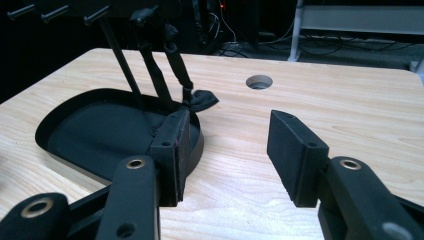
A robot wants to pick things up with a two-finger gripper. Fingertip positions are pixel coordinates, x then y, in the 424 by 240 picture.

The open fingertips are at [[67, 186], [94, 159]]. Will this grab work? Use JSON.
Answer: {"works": true}

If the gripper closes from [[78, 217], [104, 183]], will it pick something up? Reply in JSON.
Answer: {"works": false, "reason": "finger_hits_object"}

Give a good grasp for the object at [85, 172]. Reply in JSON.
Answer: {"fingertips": [[72, 179], [87, 164]]}

